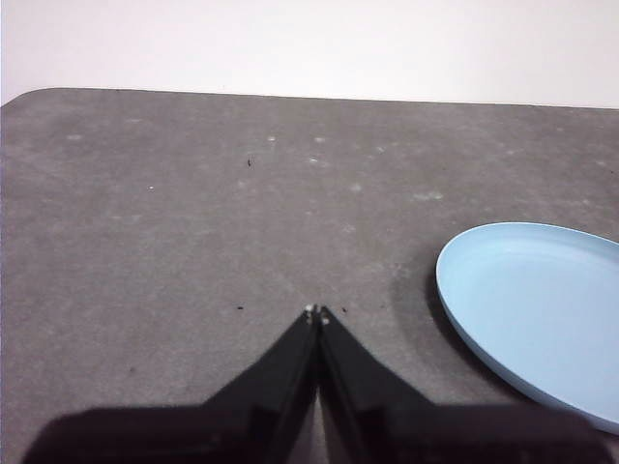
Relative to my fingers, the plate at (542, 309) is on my right.
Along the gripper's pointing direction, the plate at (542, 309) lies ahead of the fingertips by 16 centimeters.
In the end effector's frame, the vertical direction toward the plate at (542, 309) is down.
